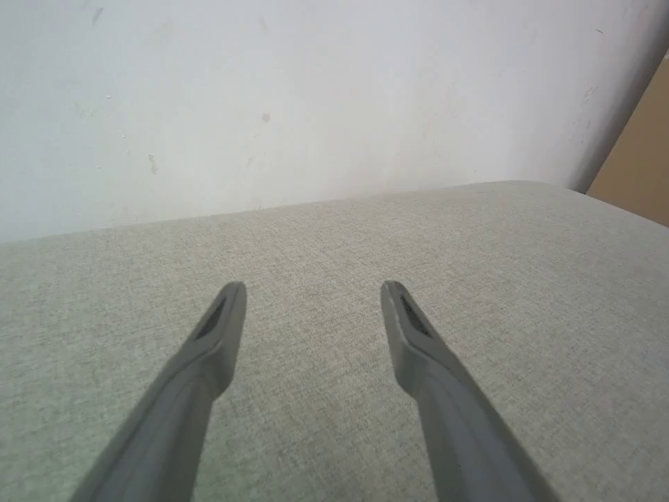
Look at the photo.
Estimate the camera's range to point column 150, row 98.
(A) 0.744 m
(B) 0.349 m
B
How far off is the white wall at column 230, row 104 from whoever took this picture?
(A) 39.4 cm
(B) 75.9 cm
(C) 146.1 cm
A
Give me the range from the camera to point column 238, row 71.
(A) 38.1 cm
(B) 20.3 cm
A
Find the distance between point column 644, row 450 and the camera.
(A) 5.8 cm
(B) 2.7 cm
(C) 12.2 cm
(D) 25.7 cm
C
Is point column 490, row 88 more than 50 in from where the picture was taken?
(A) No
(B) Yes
A
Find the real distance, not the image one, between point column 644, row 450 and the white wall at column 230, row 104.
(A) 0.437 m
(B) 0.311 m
A
